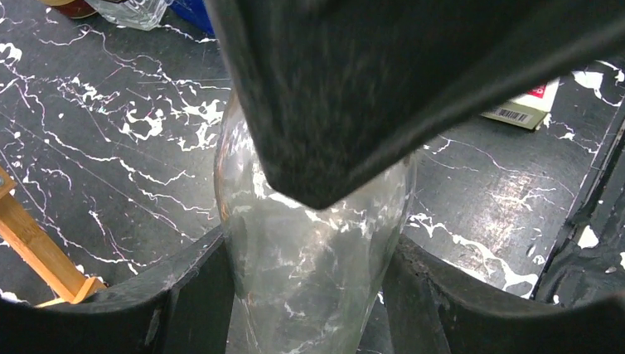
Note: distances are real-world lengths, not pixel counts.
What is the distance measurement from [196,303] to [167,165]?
0.23 metres

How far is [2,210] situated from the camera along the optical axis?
0.23m

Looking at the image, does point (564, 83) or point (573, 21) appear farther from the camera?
point (564, 83)

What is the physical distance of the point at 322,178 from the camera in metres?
0.06

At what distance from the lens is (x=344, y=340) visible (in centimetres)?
11.9

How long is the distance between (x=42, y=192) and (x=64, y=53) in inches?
5.55

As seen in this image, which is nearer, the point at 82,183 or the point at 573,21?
the point at 573,21

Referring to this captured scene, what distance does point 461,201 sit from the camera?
0.824 feet

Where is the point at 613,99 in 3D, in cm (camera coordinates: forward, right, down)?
(25.0, 21.2, -5.5)

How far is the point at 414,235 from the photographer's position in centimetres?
25.2

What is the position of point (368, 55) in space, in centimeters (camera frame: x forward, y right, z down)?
(4.4, 0.7, -1.5)

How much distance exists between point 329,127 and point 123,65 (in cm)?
35.1

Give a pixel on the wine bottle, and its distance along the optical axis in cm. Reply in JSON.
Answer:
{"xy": [317, 226], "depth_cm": 9.2}

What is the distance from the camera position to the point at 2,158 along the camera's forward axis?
1.108 feet

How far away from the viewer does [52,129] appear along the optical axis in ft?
1.10

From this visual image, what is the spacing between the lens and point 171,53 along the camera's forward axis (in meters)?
0.33

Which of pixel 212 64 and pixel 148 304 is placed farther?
pixel 212 64

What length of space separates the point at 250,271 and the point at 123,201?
0.24 metres
